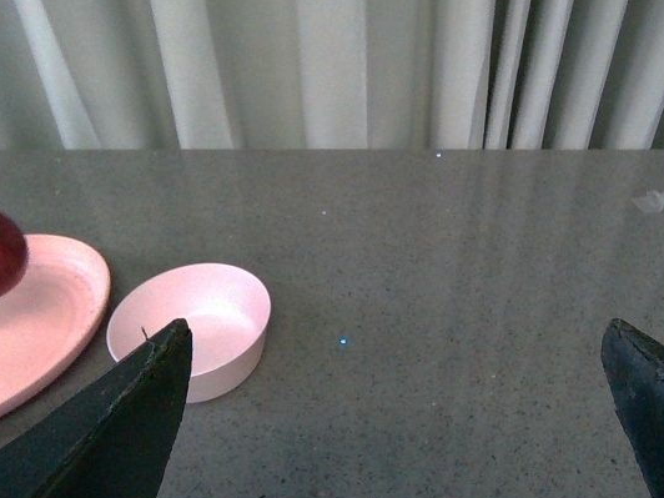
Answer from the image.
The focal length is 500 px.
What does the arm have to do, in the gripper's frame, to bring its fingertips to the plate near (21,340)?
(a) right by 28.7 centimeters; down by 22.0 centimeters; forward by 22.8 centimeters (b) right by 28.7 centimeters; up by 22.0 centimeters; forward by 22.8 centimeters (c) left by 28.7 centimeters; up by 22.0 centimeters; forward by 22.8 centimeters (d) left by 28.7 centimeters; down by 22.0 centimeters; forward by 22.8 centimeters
d

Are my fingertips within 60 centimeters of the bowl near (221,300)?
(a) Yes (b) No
a

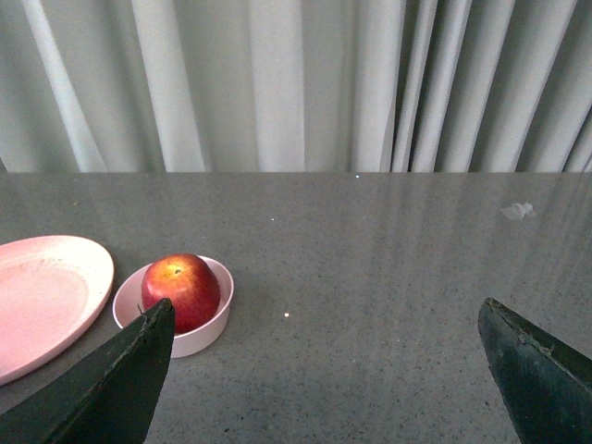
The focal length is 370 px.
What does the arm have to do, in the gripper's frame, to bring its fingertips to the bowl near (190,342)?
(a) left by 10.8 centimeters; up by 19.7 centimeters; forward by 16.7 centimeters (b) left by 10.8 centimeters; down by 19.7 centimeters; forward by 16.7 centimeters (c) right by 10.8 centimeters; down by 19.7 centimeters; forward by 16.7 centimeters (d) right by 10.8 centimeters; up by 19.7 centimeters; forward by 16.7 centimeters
b

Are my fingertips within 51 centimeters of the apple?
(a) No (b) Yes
b

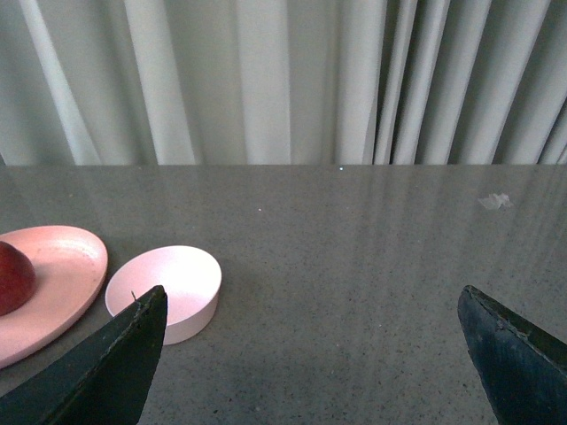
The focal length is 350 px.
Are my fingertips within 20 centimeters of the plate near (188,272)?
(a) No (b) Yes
a

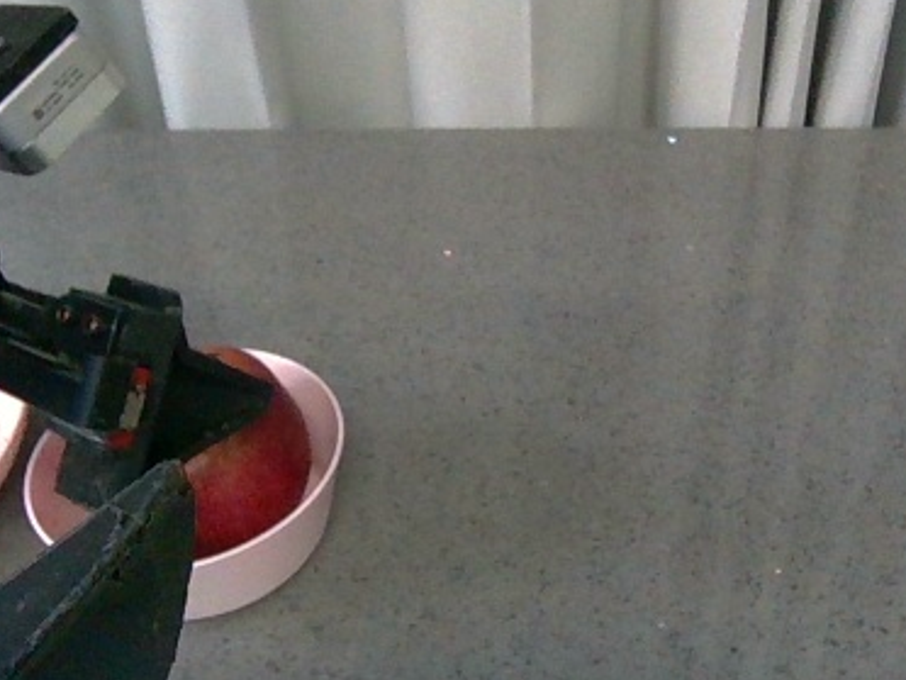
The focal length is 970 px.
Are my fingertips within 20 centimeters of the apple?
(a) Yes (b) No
b

